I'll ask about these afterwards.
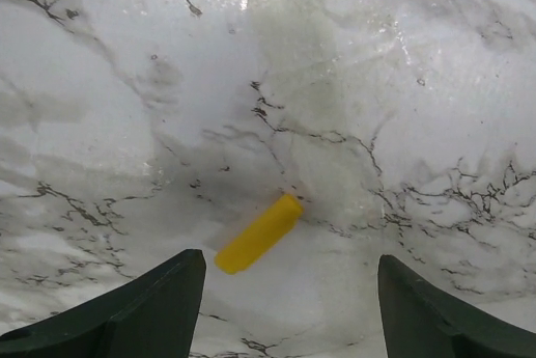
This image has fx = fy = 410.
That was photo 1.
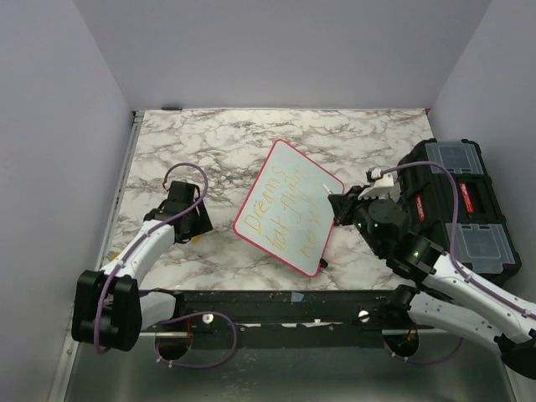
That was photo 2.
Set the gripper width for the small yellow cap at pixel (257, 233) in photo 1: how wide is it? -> 0.014 m.
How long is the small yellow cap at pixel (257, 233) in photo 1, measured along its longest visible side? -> 0.046 m.
